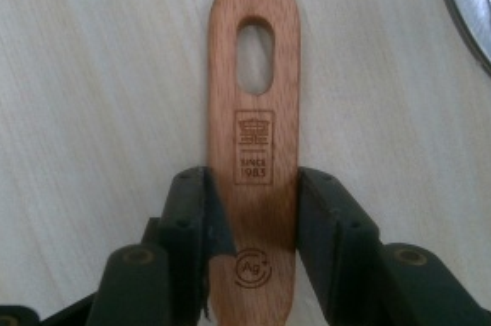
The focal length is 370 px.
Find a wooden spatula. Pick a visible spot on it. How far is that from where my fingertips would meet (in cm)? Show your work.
Where the fingertips would meet: pixel (245, 192), depth ≈ 11.2 cm
Wooden spatula: pixel (253, 119), depth ≈ 8.5 cm
Forward = object depth - fingertip depth = 8.5 - 11.2 = -2.7 cm
Right of the fingertips ≈ 0.0 cm
Down from the fingertips ≈ -1.8 cm
Straight-line distance = √(forward² + right² + down²) = √((-2.7)² + 0.0² + (-1.8)²) = 3.2 cm
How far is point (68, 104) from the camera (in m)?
0.111
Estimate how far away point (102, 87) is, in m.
0.110
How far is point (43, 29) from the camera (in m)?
0.108
